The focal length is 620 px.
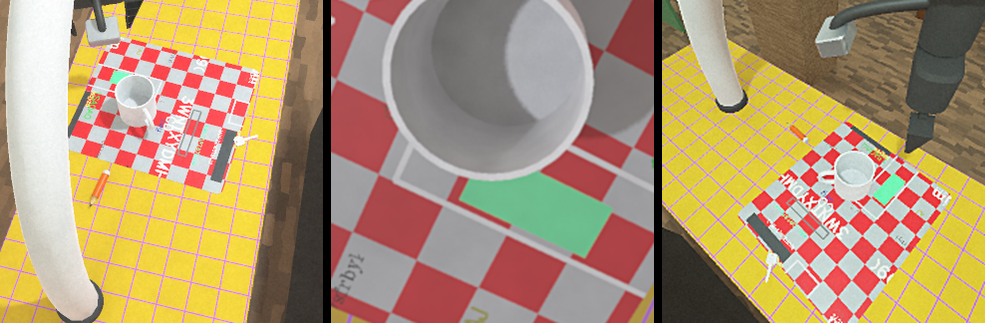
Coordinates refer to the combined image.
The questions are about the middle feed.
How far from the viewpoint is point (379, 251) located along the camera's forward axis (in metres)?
0.37

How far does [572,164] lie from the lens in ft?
1.13

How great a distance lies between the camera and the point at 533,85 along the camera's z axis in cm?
32.8

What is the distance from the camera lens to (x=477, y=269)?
371mm

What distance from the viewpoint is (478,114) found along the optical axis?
33.7cm

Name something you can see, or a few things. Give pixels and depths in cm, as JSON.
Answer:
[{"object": "mug", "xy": [486, 61], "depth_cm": 32.7}]
